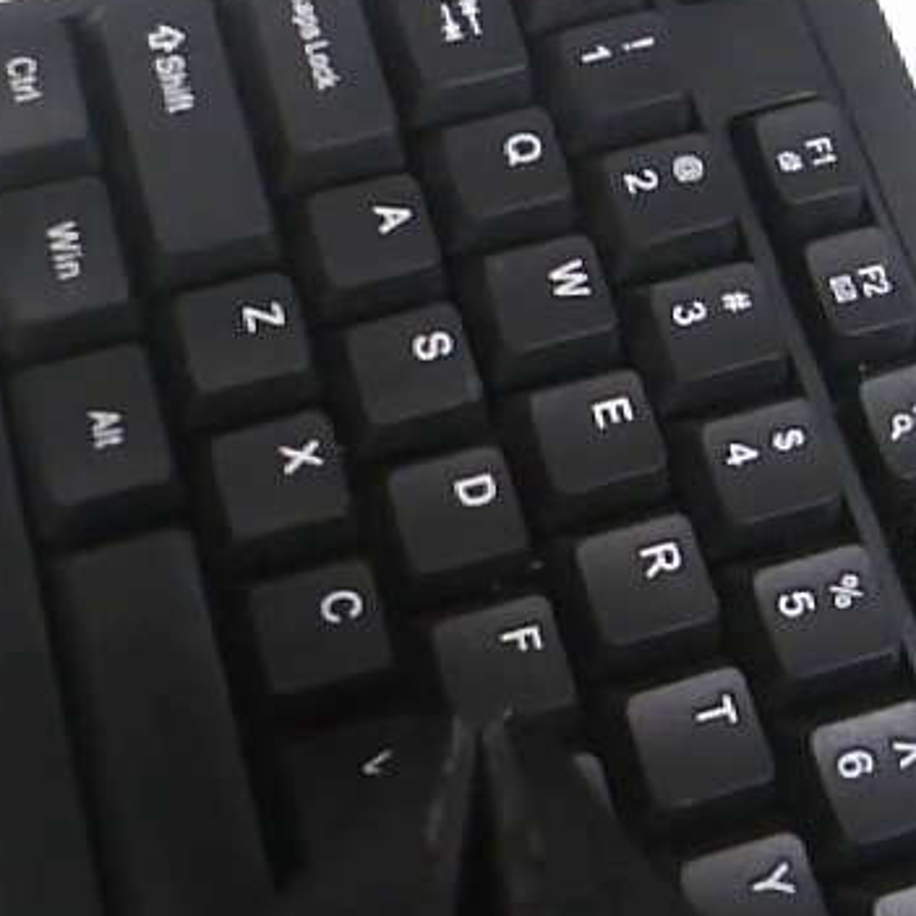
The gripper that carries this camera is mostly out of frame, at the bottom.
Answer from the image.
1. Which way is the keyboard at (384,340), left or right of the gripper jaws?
Left
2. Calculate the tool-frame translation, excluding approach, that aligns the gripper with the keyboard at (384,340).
1.0 centimeters left / 3.9 centimeters up
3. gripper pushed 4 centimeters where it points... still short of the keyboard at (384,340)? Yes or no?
Yes
